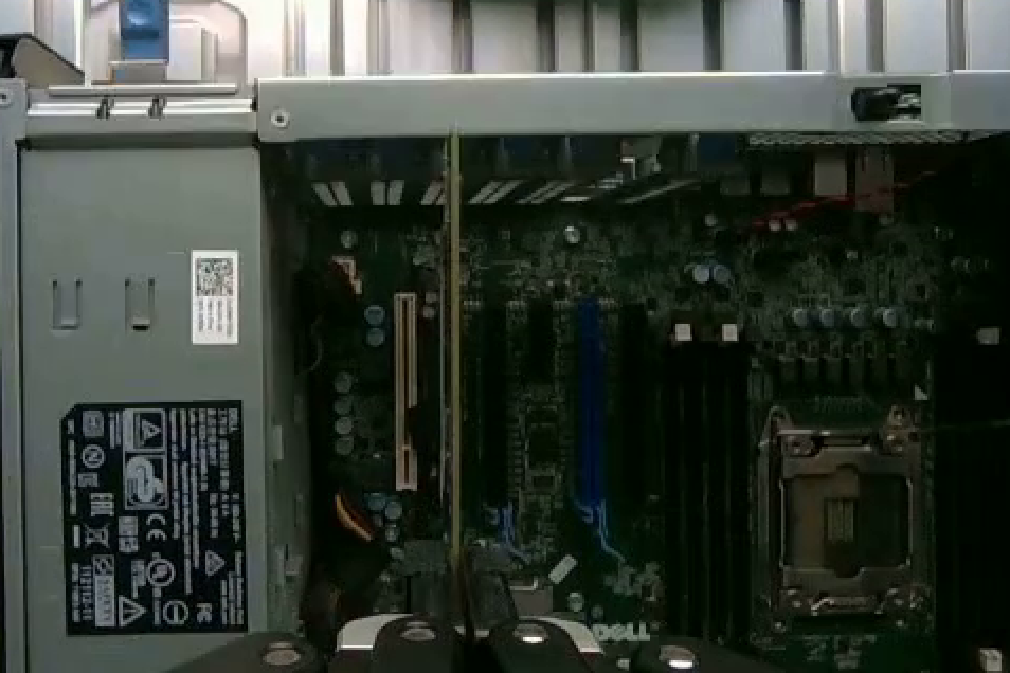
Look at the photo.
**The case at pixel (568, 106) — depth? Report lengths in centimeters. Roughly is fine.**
22 centimeters

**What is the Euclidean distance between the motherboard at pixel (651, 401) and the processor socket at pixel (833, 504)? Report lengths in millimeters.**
95 millimeters

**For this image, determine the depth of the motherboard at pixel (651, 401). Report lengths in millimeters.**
373 millimeters

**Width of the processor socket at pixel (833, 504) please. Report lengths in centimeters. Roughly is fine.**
8 centimeters

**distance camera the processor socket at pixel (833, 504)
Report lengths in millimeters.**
372 millimeters

